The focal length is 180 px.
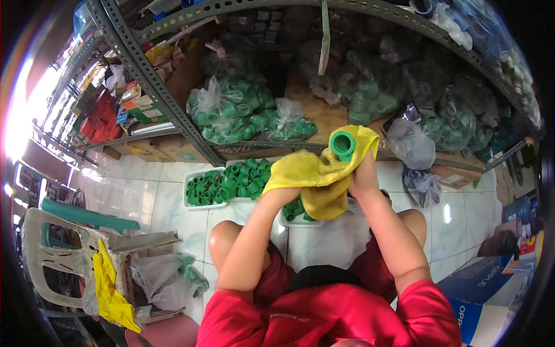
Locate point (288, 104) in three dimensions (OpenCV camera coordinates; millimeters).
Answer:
(26, -249, 564)

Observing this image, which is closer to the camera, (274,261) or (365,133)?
(365,133)

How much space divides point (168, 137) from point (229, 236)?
0.602 meters

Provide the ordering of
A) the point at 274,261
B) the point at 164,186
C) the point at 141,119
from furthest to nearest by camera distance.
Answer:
the point at 164,186, the point at 141,119, the point at 274,261

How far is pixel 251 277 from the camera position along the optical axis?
0.305 meters

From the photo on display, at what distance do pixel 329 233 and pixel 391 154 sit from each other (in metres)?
0.436

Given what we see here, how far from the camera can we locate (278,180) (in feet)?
1.079

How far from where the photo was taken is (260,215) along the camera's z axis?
12.57 inches

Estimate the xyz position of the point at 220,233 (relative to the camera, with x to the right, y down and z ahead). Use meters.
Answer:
(-0.140, 0.130, 0.384)

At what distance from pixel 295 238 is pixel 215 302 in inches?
22.92

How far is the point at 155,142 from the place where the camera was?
0.737m

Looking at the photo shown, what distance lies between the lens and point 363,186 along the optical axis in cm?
31.4

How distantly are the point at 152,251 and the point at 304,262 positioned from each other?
876mm

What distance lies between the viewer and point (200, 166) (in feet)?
3.240

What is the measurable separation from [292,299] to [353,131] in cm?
37.2

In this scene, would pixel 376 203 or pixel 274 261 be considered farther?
pixel 274 261

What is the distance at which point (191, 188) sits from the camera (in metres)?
0.881

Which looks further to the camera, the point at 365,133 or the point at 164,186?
the point at 164,186

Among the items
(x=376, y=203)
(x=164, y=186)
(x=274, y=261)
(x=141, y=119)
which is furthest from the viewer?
(x=164, y=186)

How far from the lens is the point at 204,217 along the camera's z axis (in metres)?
0.850

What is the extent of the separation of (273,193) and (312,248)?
0.545m

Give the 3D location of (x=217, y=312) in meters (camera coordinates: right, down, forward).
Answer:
(-0.101, 0.216, 0.213)

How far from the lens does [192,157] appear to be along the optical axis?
0.885 m
